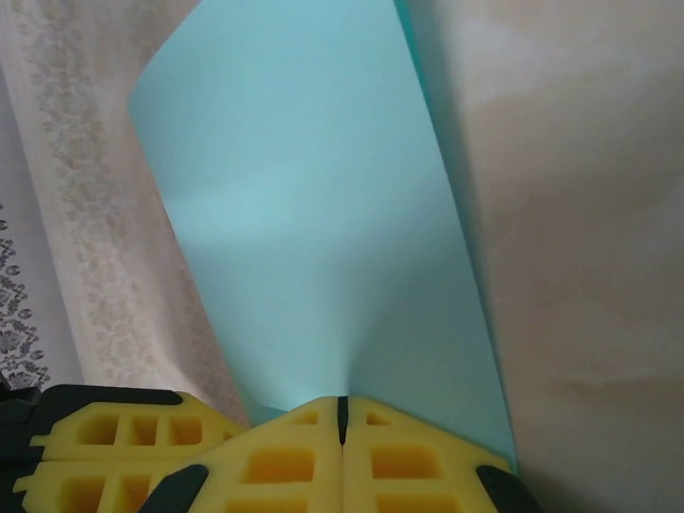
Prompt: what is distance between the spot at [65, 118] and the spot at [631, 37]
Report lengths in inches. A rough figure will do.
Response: Approximately 13 in.

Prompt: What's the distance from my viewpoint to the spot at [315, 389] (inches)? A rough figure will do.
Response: That's 4 in.

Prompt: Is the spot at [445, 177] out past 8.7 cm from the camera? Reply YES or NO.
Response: NO

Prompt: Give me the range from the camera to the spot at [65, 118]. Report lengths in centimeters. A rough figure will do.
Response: The depth is 28 cm.

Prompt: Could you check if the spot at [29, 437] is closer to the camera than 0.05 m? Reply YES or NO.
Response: NO

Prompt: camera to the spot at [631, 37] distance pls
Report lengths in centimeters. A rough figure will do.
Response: It's 4 cm away.

